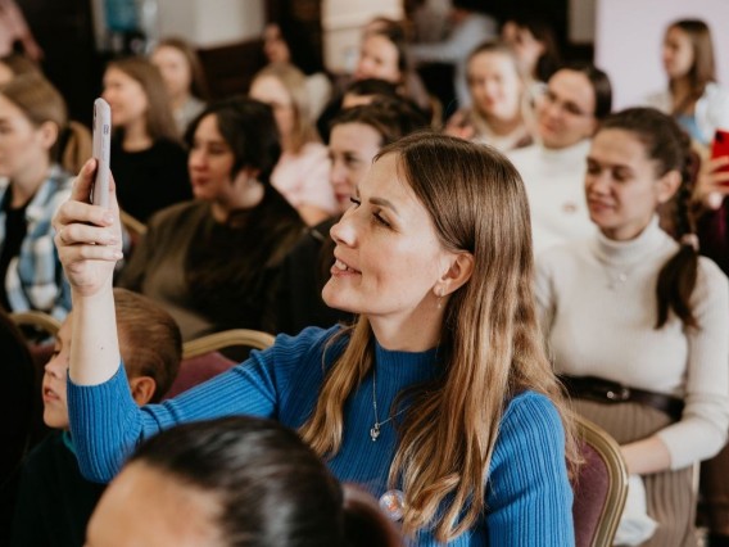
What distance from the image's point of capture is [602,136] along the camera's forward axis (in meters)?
2.41

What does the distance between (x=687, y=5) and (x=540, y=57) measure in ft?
2.91

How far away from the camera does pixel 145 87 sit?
4250 mm

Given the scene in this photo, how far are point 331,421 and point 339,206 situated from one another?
148 centimetres

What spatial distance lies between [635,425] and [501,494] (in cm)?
90

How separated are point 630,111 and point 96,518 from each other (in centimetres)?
185

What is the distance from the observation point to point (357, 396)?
1441 millimetres

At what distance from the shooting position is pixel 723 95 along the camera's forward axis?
11.9ft

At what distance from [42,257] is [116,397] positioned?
1628 millimetres

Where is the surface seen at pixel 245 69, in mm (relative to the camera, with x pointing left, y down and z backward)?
(877, -1502, -7723)

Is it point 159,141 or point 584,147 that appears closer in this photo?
point 584,147

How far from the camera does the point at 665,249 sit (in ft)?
7.50

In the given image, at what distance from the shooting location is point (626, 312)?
2.24 metres

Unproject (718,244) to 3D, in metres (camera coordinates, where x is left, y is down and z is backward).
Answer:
(-0.98, -0.08, -2.90)

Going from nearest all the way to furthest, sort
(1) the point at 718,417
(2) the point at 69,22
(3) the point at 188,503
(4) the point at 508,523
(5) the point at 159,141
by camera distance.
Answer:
1. (3) the point at 188,503
2. (4) the point at 508,523
3. (1) the point at 718,417
4. (5) the point at 159,141
5. (2) the point at 69,22

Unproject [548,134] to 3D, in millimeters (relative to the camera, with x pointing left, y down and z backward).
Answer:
(-606, -458, -3456)

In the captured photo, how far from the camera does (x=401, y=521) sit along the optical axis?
1294 millimetres

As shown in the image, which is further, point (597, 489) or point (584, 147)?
point (584, 147)

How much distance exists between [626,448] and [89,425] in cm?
111

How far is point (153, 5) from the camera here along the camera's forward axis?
7.23 m

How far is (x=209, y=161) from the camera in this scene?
9.50ft

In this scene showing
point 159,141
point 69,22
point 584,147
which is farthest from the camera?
point 69,22

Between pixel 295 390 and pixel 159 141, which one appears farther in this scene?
pixel 159 141
